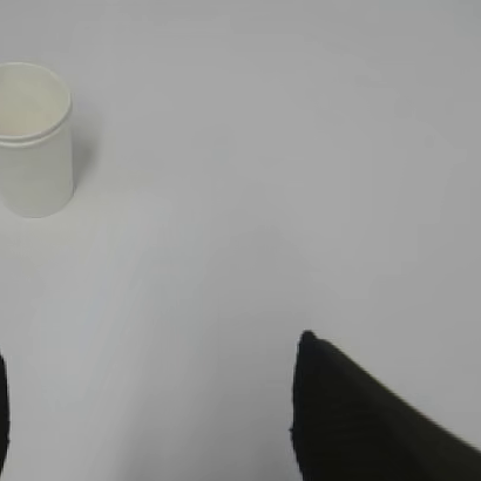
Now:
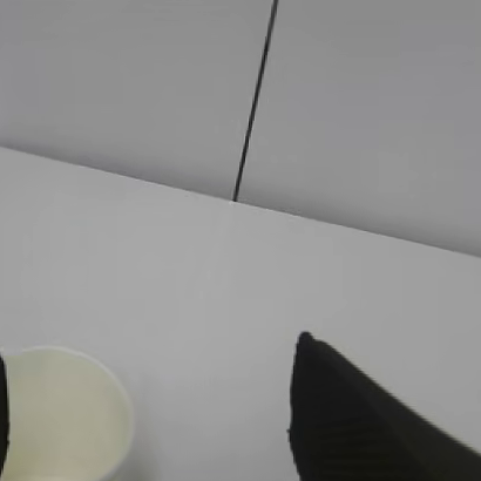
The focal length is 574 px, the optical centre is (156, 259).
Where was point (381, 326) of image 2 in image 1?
[247, 25]
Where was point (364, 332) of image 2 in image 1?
[233, 32]
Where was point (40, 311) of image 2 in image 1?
out of view
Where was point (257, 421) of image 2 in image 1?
[159, 106]
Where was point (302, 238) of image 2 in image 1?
out of view
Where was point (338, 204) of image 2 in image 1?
out of view
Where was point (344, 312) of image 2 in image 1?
[219, 20]
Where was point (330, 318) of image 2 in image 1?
[208, 27]
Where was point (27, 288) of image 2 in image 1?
out of view
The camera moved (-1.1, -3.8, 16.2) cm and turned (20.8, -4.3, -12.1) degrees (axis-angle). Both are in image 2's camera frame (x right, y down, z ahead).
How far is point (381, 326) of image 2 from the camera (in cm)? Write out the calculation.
In image 1: (247, 25)
Lens distortion: small
Corrected for the turn = (247, 25) rotated by (-20.8, 4.3, 12.1) degrees = (308, 269)
Parallax in x = 308 − 381 = -73 px
Pixels from centre = 308 − 156 = 152 px
Depth = (focal length × move right − pixels from centre × move ahead) / parallax = (574 × (-1.1) − 152 × 16.2) / (-73) = (-631.4 − 2462.4) / (-73) = -3093.8 / (-73) = 42.4 cm
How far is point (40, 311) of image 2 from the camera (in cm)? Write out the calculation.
In image 1: out of view, so can't triangulate
Depth ≈ 39.6 cm
